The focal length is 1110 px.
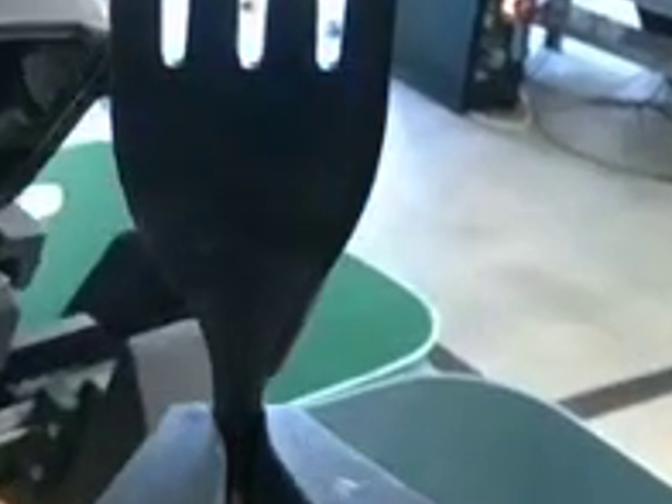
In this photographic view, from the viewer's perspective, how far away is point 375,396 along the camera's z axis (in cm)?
45.7

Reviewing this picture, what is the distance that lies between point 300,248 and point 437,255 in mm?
2655

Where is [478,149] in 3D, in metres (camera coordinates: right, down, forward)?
(0.403, -0.302, 3.426)

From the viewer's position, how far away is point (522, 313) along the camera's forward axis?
2.537 m

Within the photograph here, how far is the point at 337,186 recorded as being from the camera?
3.97 inches

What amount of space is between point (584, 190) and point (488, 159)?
11.37 inches

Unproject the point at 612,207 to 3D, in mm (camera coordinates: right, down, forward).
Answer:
(709, -116, 3107)

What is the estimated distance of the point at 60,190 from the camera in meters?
0.661

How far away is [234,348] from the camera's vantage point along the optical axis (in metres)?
0.102

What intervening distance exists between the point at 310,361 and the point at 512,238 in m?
2.346

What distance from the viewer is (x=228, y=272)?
10.1cm

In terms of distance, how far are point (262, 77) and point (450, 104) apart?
367.7 cm

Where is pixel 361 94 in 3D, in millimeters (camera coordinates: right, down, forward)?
(2, -14, 99)

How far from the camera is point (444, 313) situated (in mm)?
2498

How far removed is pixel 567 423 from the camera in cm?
45.5

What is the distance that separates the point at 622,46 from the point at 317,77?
11.910ft

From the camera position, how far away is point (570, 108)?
370.1cm
